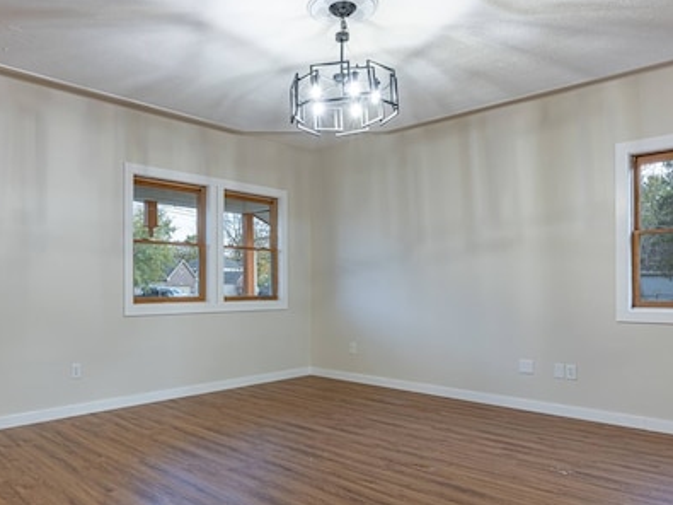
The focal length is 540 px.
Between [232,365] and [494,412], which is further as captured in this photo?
[232,365]

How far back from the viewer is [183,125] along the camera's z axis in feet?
17.7

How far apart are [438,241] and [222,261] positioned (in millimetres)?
2270

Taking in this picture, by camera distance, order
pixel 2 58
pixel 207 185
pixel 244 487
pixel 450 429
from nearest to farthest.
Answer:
pixel 244 487 < pixel 2 58 < pixel 450 429 < pixel 207 185

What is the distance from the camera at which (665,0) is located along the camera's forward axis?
3200 millimetres

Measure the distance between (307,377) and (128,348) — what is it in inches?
91.4

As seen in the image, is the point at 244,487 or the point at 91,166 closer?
the point at 244,487

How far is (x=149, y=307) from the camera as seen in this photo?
4982mm

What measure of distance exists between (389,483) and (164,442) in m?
1.67

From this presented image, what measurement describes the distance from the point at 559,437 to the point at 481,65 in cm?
274

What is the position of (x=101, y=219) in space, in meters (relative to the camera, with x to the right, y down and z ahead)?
(-2.13, -0.30, 4.67)

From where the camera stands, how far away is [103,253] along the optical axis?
4.66 metres

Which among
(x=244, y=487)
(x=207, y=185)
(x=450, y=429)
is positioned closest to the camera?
(x=244, y=487)

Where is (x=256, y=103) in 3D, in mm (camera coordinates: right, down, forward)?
(-704, -1271, 4649)

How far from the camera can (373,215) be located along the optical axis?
20.1 ft

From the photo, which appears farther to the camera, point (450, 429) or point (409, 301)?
point (409, 301)

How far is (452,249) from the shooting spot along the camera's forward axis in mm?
5485

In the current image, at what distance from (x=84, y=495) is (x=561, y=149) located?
4.50 meters

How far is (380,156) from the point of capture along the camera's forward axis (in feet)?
20.1

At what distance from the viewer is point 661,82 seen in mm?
4449

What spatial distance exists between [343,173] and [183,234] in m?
2.08

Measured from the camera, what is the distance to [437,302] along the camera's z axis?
5.55m

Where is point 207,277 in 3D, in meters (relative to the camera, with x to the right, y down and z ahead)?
(-1.38, 0.27, 5.56)
